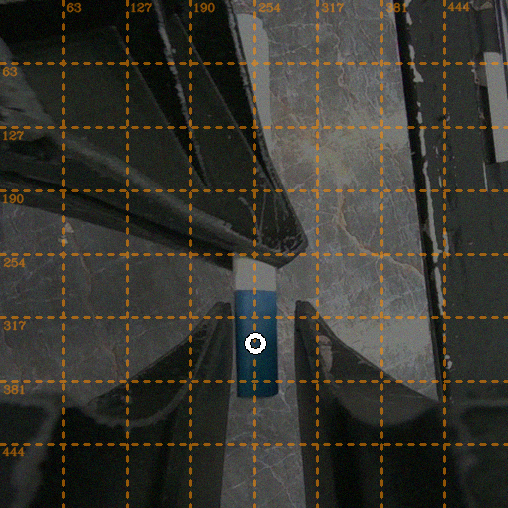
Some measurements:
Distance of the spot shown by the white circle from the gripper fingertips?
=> Something like 2.0 centimetres.
